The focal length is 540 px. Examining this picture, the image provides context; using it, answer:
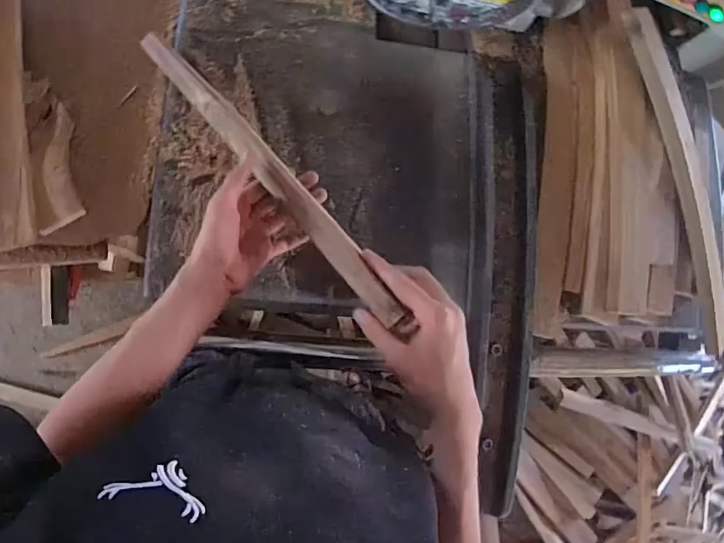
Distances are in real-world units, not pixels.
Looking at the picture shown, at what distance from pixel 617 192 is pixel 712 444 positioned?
0.84 metres

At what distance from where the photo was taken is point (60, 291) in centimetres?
116.3

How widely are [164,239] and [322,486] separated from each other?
412mm

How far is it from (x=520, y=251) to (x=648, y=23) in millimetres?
382

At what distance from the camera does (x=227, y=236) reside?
1.591 feet

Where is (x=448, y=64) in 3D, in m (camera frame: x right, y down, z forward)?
(0.125, -0.283, 0.692)

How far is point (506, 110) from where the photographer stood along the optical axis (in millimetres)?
678

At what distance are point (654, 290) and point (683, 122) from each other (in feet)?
0.79

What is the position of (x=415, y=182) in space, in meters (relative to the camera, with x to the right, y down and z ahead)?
(0.069, -0.113, 0.671)

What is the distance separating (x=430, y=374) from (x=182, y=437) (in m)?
0.25

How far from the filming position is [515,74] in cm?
68.6

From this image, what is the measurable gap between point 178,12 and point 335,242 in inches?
15.85

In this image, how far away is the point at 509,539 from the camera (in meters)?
1.12

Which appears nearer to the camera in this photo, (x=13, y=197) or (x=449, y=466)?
(x=449, y=466)

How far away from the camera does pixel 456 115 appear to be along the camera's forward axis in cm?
68.9

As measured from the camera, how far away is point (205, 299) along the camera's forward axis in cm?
46.1

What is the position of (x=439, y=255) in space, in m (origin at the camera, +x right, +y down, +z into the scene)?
(0.097, -0.020, 0.669)

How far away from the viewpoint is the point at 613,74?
0.66 metres

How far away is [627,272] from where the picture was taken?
637 mm
